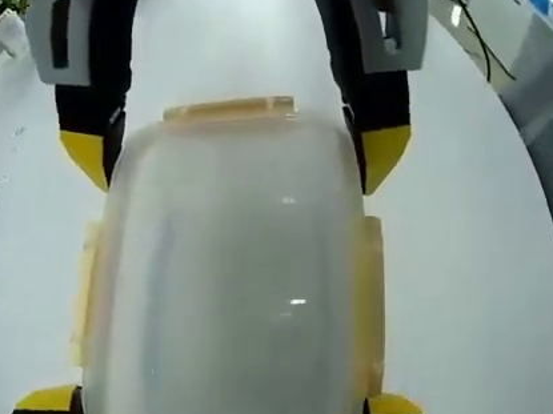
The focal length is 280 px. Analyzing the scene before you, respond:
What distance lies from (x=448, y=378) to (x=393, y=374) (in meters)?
0.042

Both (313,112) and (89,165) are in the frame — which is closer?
(89,165)

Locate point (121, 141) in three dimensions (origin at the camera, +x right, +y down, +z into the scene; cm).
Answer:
(-6.5, -3.1, 10.8)

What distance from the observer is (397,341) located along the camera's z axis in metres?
0.142

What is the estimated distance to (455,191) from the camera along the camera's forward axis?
0.184 metres

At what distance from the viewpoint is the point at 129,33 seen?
82 mm

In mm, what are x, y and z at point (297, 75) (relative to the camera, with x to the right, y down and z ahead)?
(24, -121, 239)

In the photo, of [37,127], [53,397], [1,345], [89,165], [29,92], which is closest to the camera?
[53,397]

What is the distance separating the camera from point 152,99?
0.241 metres

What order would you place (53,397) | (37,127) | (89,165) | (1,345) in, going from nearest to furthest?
(53,397) < (89,165) < (1,345) < (37,127)

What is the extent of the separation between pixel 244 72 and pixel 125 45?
6.95 inches

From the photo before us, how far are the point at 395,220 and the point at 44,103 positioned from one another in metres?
0.439

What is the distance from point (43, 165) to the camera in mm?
224

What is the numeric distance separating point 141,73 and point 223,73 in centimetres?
9.9

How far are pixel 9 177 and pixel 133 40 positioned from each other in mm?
246

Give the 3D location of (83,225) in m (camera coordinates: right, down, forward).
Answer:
(-0.152, 0.009, 0.187)

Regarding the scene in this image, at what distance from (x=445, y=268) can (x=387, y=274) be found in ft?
0.150

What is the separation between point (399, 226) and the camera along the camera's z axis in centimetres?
17.3

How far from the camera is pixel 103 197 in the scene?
7.72 inches

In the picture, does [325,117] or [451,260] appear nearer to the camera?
[451,260]

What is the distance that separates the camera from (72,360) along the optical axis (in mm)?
140

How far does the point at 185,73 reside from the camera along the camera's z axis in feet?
0.831

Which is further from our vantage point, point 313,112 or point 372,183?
point 313,112
